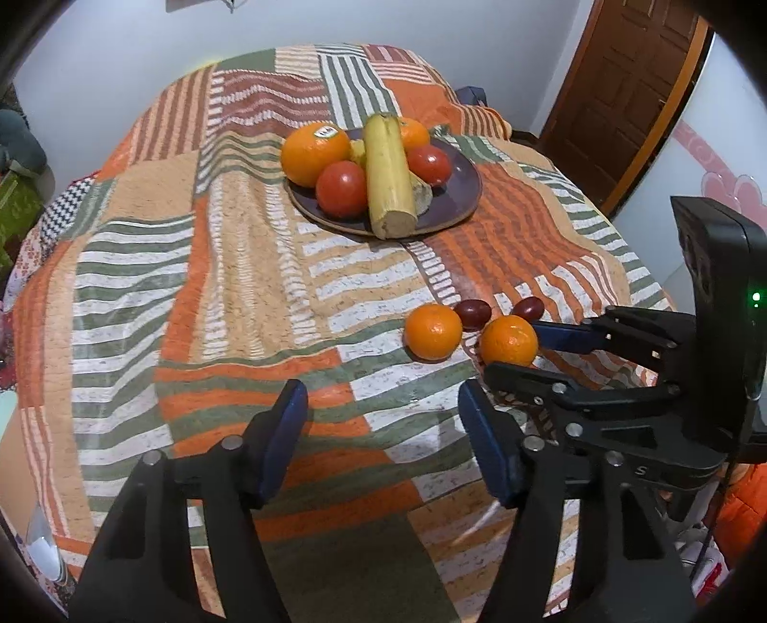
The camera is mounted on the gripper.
> Would the red tomato seen at (342, 187) have a smaller row number than the tangerine seen at (432, 327) in an image array where row 0 is the top?
[A] yes [B] no
A
> A scanner reads this picture one horizontal line at a time, beginning with the bottom line. Which of the tangerine seen at (432, 327) or the red tomato seen at (342, 187) does it reach first?
[A] the red tomato [B] the tangerine
B
